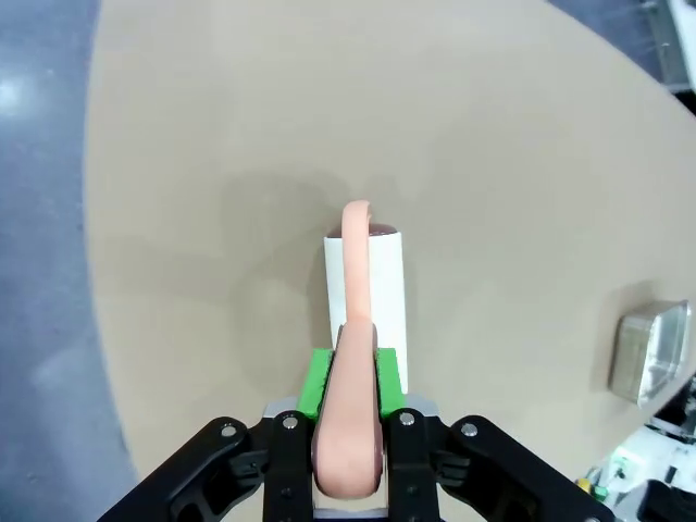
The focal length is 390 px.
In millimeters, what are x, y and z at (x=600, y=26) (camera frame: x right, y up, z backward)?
(1499, 1421, -1676)

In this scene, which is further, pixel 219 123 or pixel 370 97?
pixel 370 97

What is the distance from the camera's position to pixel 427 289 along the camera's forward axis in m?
0.284

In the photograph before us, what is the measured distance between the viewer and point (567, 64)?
343mm

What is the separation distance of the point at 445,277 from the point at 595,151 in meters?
0.260

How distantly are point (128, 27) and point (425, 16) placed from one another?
216 millimetres

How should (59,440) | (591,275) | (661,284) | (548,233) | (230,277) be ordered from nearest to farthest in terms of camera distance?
(230,277) → (548,233) → (591,275) → (661,284) → (59,440)

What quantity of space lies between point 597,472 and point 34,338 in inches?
57.65

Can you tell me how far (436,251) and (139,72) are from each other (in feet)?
0.763

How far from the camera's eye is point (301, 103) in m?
0.232

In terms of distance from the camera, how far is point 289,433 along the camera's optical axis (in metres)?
0.110

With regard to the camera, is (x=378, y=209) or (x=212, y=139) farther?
(x=378, y=209)

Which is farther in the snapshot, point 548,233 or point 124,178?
point 548,233

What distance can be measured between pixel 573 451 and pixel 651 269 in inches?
11.32

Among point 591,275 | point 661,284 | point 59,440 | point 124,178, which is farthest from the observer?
point 59,440

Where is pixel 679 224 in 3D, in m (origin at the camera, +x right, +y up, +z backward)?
(0.583, 0.075, -0.517)

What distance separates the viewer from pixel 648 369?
48.0 centimetres

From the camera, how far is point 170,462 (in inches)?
3.64

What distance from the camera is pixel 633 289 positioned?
17.16 inches

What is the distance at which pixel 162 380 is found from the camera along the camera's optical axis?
0.701ft

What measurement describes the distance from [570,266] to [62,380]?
111.6 cm

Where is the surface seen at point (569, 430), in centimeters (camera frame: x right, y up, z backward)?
(26.9, -19.8, -39.9)

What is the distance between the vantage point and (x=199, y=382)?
0.733 ft
